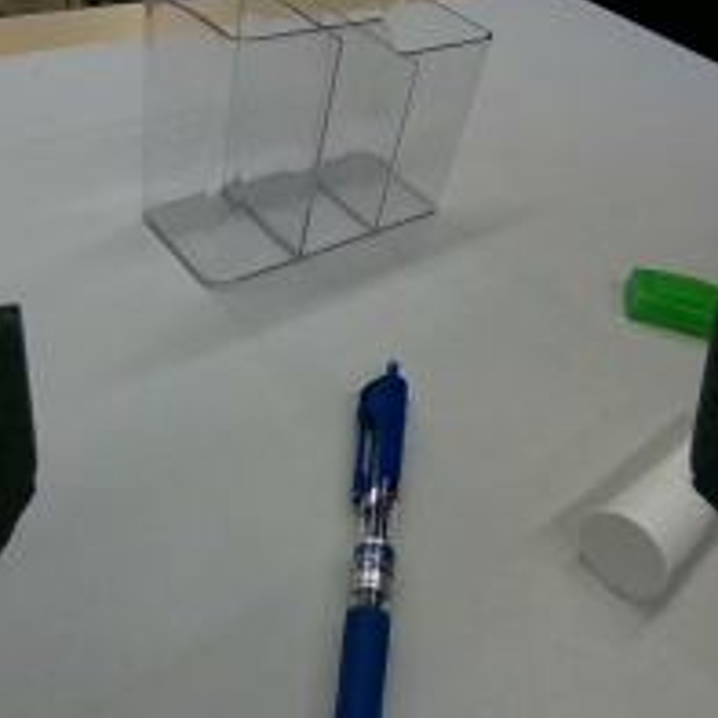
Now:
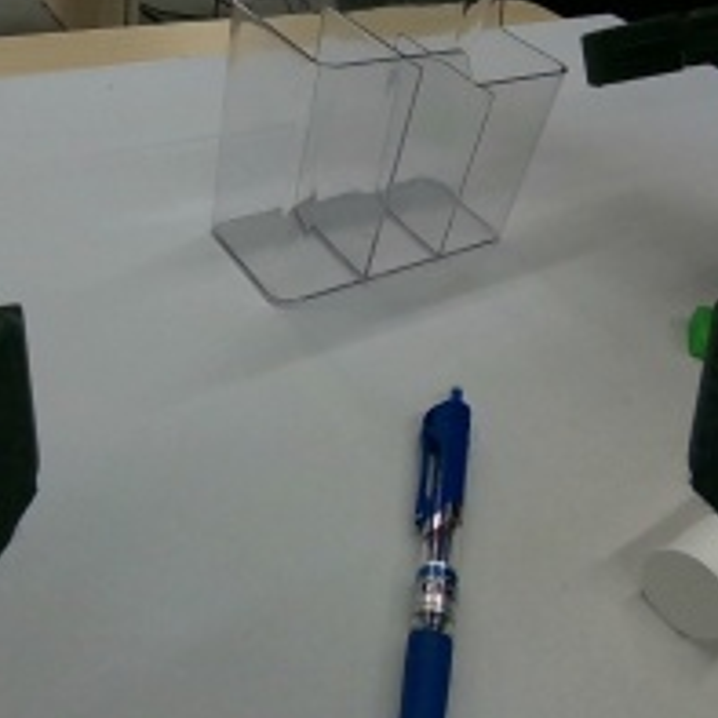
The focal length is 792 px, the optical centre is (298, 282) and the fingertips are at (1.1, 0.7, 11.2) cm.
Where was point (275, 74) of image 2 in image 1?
[193, 52]
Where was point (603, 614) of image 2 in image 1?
[542, 579]
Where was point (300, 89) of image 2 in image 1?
[219, 67]
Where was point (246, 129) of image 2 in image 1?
[168, 111]
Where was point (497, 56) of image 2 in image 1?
[420, 24]
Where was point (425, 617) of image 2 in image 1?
[362, 595]
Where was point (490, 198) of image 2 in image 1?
[424, 169]
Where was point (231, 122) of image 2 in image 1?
[153, 104]
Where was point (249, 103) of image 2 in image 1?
[170, 84]
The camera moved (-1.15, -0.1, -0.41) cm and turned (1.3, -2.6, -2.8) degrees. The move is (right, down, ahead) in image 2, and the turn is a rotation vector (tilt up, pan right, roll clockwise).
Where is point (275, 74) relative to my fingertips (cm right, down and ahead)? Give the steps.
Same point in image 1: (193, 52)
Lens distortion: small
Without the rotation = (193, 52) rotated by (-1.3, 2.6, 2.8) degrees = (241, 68)
Shift in x = 241 - 275 = -34 px
Pixels from centre = 241 - 298 = -57 px
Depth = (focal length * move right - pixels from centre * move ahead) / shift = (792 * (-1.15) - (-57) * (-0.41)) / (-34) = (-910.8 - 23.37) / (-34) = -934.17 / (-34) = 27.5 cm
Right of the camera = (x - centre x) * depth / focal length = (275 - 298) * 27.5 / 792 = -0.8 cm
Down from the camera = (y - centre y) * depth / focal length = (74 - 282) * 27.5 / 792 = -7.2 cm
Offset = (right, down, depth) - fingertips = (-0.8, -7.2, 27.5) - (1.1, 0.7, 11.2) = (-1.9, -7.9, 16.3) cm
If I closed now, would that point be between the fingertips? no
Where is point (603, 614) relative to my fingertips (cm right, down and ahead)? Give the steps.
Same point in image 1: (542, 579)
Lens distortion: small
Without the rotation = (542, 579) rotated by (-1.3, 2.6, 2.8) degrees = (569, 617)
Shift in x = 569 - 603 = -34 px
Pixels from centre = 569 - 298 = 271 px
Depth = (focal length * move right - pixels from centre * move ahead) / shift = (792 * (-1.15) - 271 * (-0.41)) / (-34) = (-910.8 - (-111.11)) / (-34) = -799.69 / (-34) = 23.5 cm
Right of the camera = (x - centre x) * depth / focal length = (603 - 298) * 23.5 / 792 = 9.0 cm
Down from the camera = (y - centre y) * depth / focal length = (614 - 282) * 23.5 / 792 = 9.9 cm
Offset = (right, down, depth) - fingertips = (9.0, 9.9, 23.5) - (1.1, 0.7, 11.2) = (7.9, 9.2, 12.3) cm
If I closed now, would that point be between the fingertips? no
